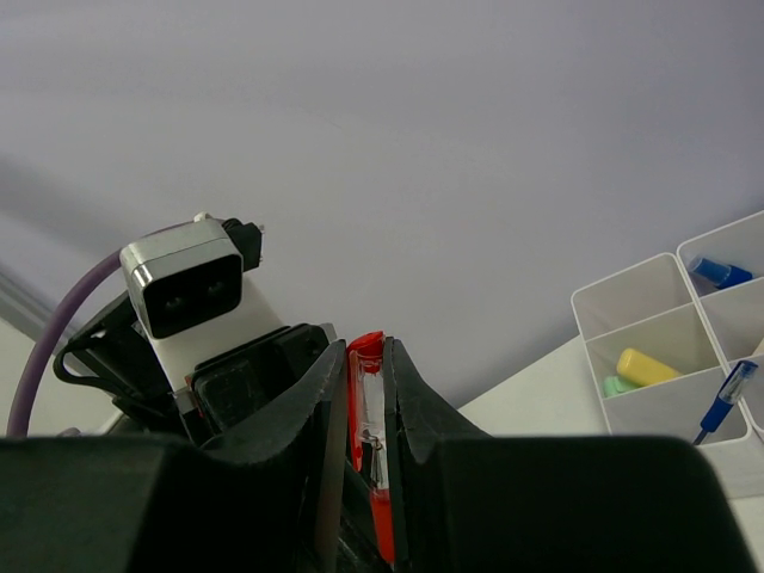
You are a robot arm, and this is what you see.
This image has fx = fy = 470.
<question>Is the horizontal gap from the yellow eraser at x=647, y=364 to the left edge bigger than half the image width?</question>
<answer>Yes</answer>
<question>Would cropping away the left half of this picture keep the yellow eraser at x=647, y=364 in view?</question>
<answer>Yes</answer>
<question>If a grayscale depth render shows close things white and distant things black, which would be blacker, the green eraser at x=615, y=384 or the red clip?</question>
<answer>The green eraser</answer>
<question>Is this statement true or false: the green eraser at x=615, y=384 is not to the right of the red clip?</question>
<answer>False</answer>
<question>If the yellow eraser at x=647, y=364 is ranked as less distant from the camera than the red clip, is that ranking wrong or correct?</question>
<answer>Wrong</answer>
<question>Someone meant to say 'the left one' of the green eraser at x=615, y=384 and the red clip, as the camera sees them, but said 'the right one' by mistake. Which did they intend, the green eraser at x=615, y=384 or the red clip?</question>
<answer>The red clip</answer>
